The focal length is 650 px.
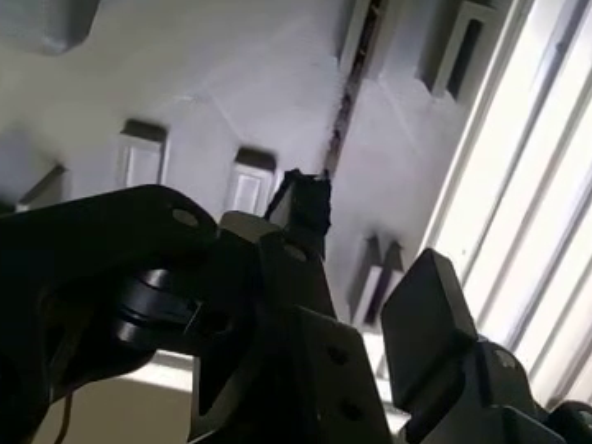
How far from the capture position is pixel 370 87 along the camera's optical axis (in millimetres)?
267

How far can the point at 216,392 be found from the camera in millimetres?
101

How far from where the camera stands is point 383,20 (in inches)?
9.25

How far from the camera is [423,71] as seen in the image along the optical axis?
0.859 ft

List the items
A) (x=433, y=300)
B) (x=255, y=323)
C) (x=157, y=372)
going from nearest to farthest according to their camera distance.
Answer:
1. (x=255, y=323)
2. (x=433, y=300)
3. (x=157, y=372)

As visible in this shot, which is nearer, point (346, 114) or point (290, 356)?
point (290, 356)

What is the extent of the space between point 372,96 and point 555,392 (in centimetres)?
19.3

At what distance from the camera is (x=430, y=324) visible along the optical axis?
127 mm

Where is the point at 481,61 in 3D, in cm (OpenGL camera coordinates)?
(6.9, 5.9, -24.1)

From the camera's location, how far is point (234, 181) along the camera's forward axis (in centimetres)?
27.9

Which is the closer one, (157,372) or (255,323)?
(255,323)

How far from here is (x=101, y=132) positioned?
280 millimetres

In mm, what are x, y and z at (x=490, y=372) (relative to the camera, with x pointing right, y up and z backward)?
(33, -26, -107)

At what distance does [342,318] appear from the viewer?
1.016 ft

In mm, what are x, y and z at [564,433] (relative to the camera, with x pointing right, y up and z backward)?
(46, -36, -105)

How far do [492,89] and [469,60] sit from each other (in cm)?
3.5

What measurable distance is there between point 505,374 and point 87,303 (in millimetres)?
69

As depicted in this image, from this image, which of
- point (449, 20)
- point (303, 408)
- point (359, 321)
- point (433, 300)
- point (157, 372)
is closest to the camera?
point (303, 408)

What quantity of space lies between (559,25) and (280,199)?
176mm

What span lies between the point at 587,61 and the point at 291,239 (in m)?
0.199

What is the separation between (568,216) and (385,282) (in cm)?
9.1

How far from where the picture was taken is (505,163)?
28.4 cm

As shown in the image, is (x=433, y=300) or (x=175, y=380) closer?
(x=433, y=300)
